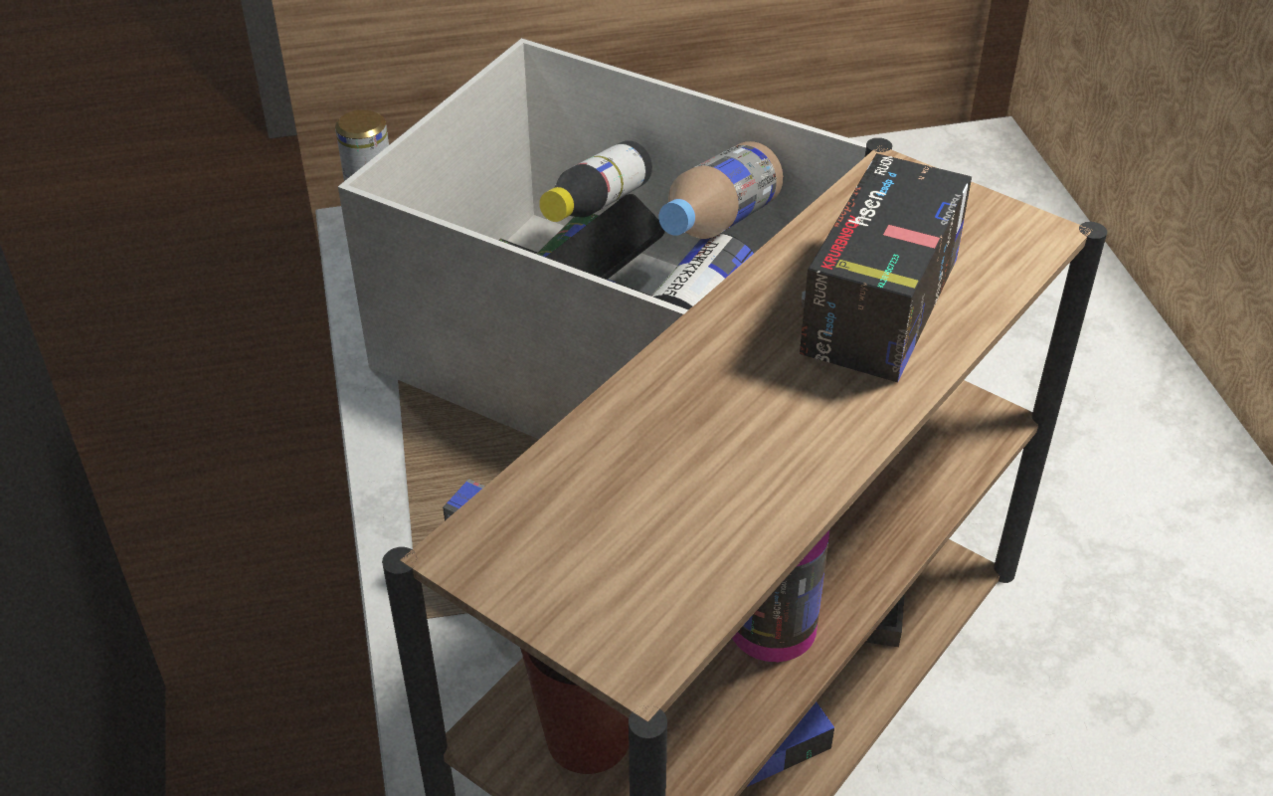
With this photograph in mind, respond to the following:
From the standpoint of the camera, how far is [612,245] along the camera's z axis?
145.1 centimetres

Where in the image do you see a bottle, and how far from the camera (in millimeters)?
[598,182], 1415 millimeters

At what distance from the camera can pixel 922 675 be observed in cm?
120.6

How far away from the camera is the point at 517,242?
1.630 metres

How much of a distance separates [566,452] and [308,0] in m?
0.973

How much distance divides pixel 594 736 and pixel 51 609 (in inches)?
36.77

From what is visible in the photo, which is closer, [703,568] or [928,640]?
[703,568]

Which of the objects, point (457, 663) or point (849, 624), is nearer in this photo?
point (849, 624)

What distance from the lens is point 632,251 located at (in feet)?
4.708

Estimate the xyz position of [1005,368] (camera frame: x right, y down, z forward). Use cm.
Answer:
(37.0, -2.9, 148.5)

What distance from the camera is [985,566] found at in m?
1.288

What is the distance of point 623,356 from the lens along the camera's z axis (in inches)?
50.27

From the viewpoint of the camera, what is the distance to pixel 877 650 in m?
1.224

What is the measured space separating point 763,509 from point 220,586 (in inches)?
66.04

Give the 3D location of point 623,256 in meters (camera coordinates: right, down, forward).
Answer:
(-0.013, -0.137, 1.436)

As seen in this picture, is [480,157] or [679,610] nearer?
[679,610]

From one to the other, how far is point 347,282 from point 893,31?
0.768m

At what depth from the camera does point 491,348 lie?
136.5cm
